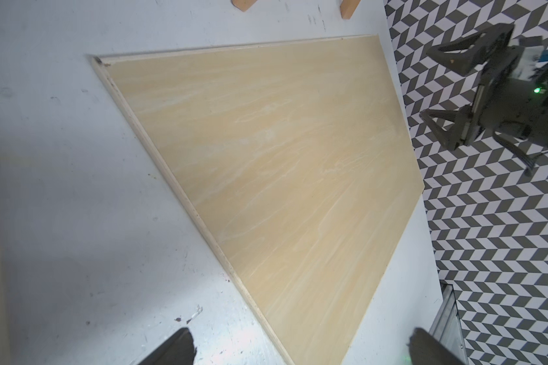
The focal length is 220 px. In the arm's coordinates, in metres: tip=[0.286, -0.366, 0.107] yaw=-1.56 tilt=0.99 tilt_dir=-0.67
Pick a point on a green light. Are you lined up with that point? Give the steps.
Green light: pixel (537, 90)
Going straight down, the gripper lands at: (201, 303)
Offset right in the image ≈ 0.281 m
Offset up in the image ≈ 0.204 m
Image right, in the arm's axes = (cos(yaw), sin(yaw)) = (cos(-1.56), sin(-1.56)) = (0.011, -1.000)
Image up, in the arm's axes = (-sin(yaw), cos(yaw)) = (1.000, 0.011)
Move = offset right × image right + offset up × image up = 0.281 × (0.011, -1.000) + 0.204 × (1.000, 0.011) = (0.207, -0.279) m
New position = tip + move = (0.286, -0.366) + (0.207, -0.279) = (0.493, -0.645) m
Distance to move = √(0.207² + (-0.279)²) = 0.347 m
Lined up (within 0.02 m)? 0.347 ≥ 0.02, so no
